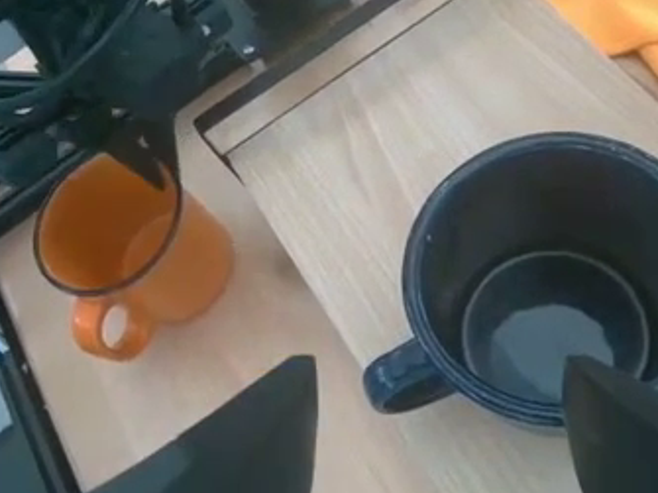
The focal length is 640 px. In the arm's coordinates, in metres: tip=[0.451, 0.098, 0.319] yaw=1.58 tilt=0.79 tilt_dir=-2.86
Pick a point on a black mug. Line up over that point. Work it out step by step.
Black mug: pixel (570, 303)
Where the gripper would land: (531, 482)
Offset right in the picture ≈ 0.024 m
Offset up in the picture ≈ 0.073 m
Picture right, in the arm's axes = (cos(yaw), sin(yaw)) = (cos(1.58), sin(1.58)) = (-0.009, 1.000)
Picture up, in the arm's axes = (-sin(yaw), cos(yaw)) = (-1.000, -0.009)
Move = offset right × picture right + offset up × picture up = 0.024 × (-0.009, 1.000) + 0.073 × (-1.000, -0.009) = (-0.073, 0.023) m
Goal = tip + move = (0.451, 0.098) + (-0.073, 0.023) = (0.378, 0.121) m
Length of the move = √((-0.073)² + 0.023²) = 0.077 m
Lined up already (within 0.02 m)? 0.077 ≥ 0.02, so no
